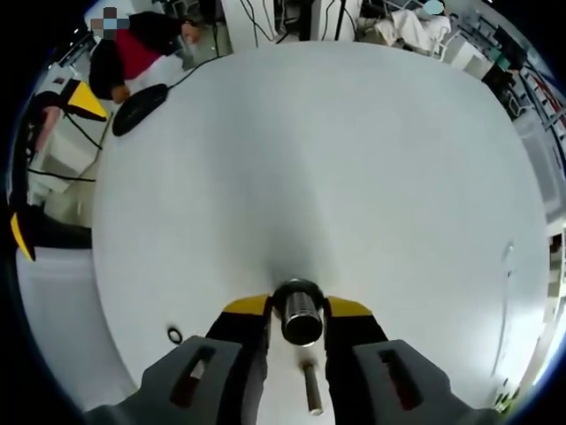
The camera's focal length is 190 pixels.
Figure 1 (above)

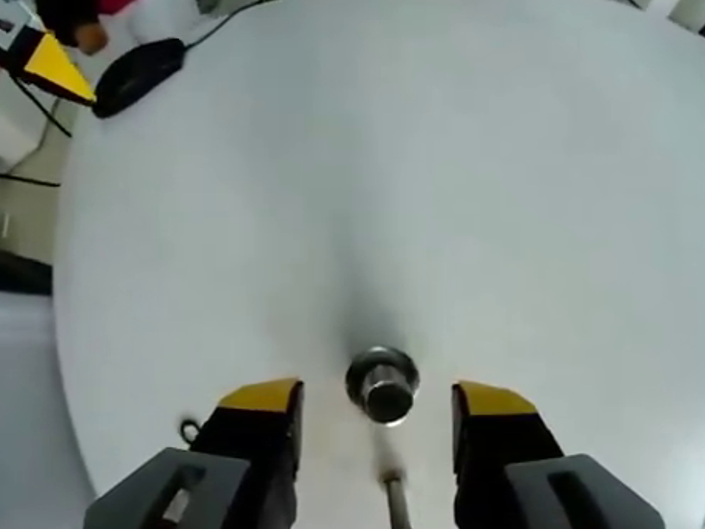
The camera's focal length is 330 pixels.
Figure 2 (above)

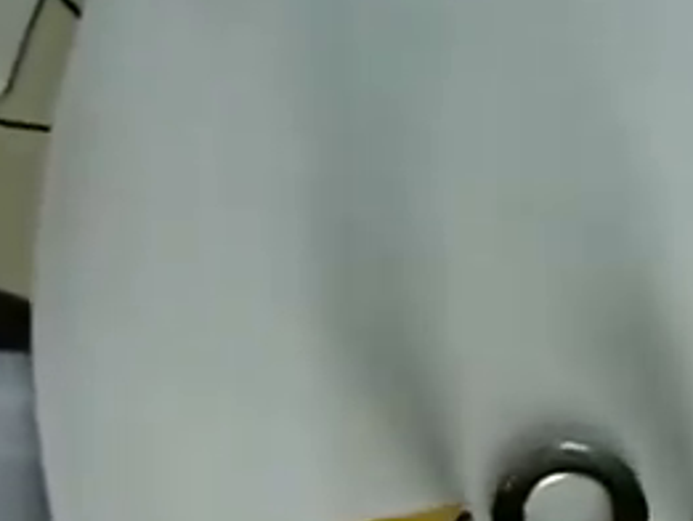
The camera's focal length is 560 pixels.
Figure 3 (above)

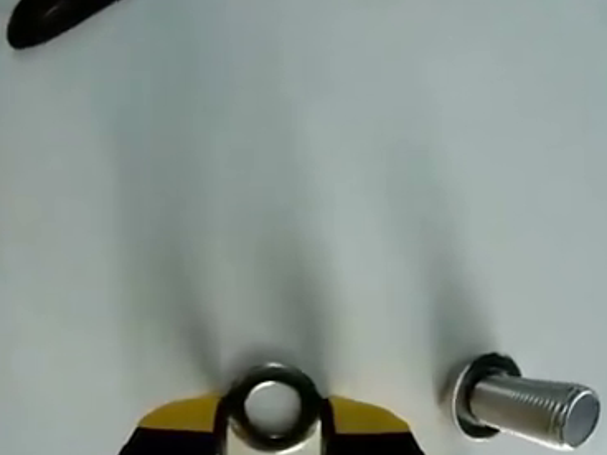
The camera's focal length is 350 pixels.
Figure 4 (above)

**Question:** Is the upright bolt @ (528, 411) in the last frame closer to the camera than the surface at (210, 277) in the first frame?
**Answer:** Yes.

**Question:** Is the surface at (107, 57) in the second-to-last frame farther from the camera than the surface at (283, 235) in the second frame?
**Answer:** Yes.

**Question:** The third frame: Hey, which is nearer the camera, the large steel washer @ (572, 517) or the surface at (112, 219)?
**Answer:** The large steel washer @ (572, 517).

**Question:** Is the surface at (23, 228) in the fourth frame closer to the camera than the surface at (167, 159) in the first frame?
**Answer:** Yes.

